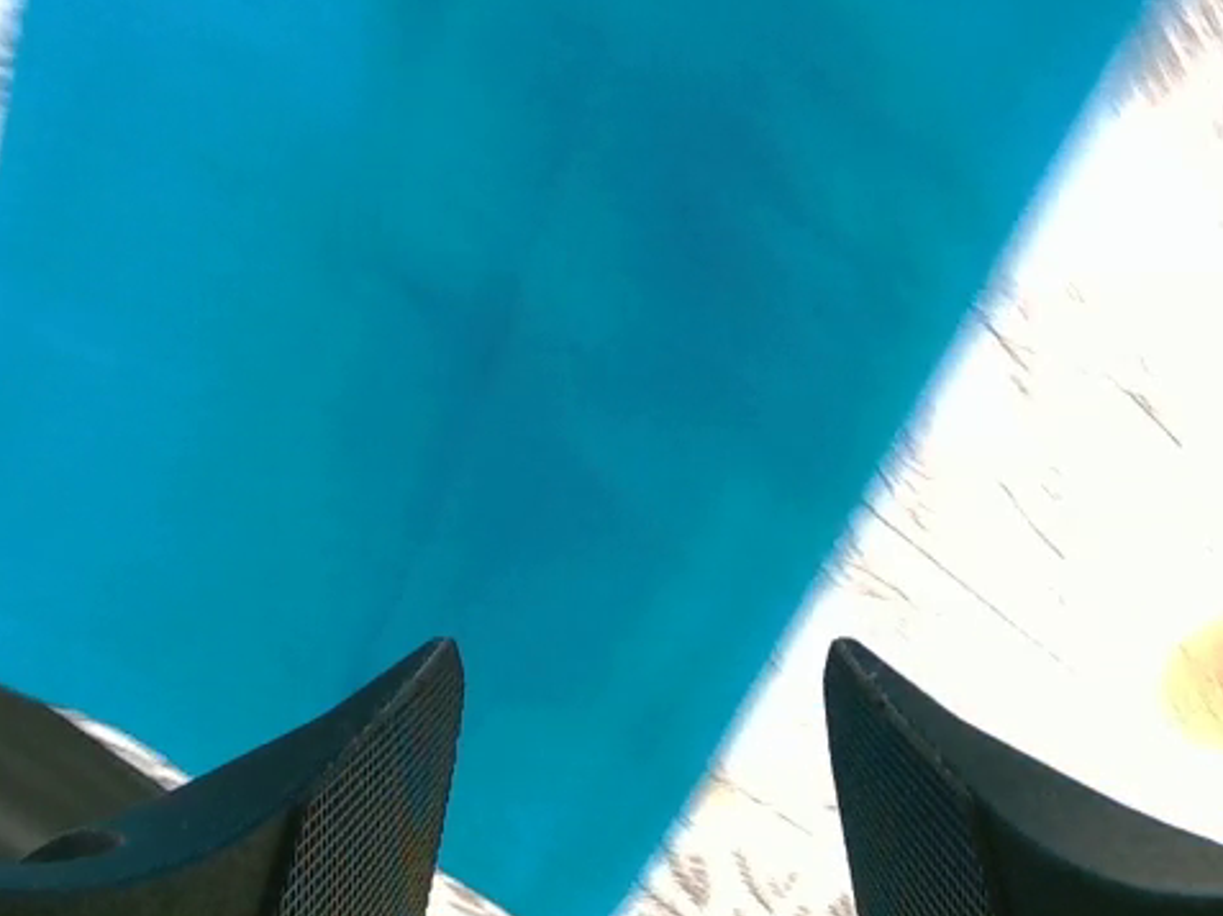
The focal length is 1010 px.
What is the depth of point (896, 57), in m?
0.182
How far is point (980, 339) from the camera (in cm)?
20.3
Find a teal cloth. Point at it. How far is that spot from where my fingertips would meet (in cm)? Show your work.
Where the fingertips would meet: pixel (640, 659), depth ≈ 14.9 cm
Teal cloth: pixel (480, 273), depth ≈ 20.8 cm
Ahead = object depth − fingertip depth = 20.8 − 14.9 = 5.9 cm
Right of the fingertips ≈ -3.4 cm
Down from the fingertips ≈ -7.2 cm
Straight-line distance = √(ahead² + right² + down²) = √(5.9² + (-3.4)² + (-7.2)²) = 9.9 cm
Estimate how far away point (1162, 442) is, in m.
0.207
